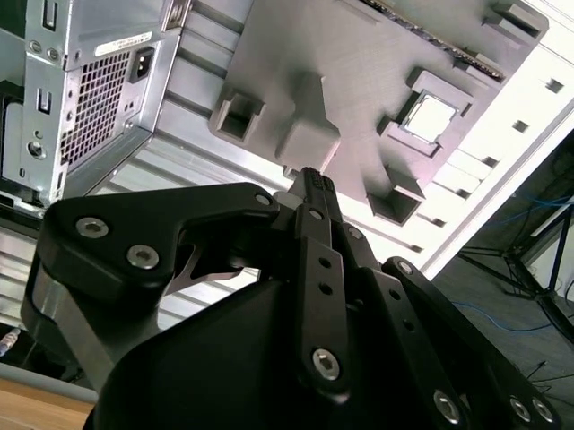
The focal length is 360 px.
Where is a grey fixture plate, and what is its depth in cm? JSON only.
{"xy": [342, 40], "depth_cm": 28.8}
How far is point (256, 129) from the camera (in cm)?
33.1
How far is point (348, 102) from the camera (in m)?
0.313
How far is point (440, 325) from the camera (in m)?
0.101
